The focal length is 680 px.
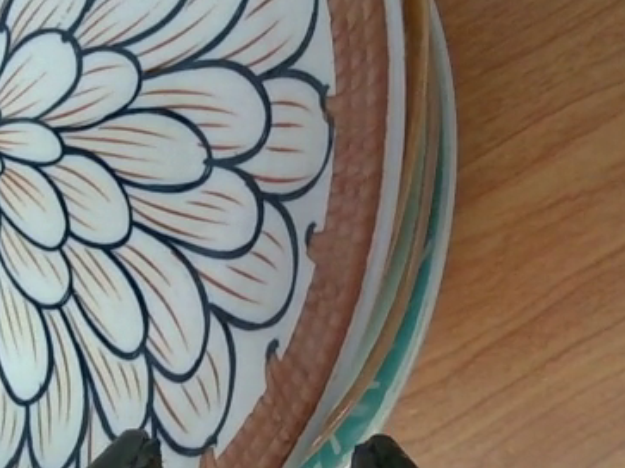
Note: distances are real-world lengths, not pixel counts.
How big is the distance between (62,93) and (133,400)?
0.066m

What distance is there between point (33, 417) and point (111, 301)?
0.033 metres

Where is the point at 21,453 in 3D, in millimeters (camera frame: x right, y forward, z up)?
(-64, 143, -48)

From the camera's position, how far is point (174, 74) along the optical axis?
0.130 m

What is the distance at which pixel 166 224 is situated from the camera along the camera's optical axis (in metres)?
0.133

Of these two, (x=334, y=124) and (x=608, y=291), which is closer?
(x=334, y=124)

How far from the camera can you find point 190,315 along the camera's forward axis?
129mm

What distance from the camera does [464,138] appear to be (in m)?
0.160

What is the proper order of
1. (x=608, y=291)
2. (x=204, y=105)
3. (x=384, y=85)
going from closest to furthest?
1. (x=384, y=85)
2. (x=204, y=105)
3. (x=608, y=291)

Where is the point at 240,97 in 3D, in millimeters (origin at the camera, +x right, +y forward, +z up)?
(-13, 123, 25)

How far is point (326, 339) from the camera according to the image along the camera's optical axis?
0.102m

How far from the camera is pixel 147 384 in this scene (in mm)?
132

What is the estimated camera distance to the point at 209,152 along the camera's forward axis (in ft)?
0.420

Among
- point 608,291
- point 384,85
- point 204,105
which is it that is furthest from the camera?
point 608,291

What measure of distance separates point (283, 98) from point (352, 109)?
0.73 inches

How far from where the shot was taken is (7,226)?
145mm

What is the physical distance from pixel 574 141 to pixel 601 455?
70 millimetres

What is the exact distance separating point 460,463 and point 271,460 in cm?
7.5

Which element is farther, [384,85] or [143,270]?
[143,270]

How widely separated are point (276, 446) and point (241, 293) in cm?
2.8

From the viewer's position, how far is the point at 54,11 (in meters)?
0.138

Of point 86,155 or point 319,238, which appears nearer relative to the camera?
point 319,238

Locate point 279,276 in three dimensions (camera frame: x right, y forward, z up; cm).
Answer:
(-0.6, 11.4, -0.7)
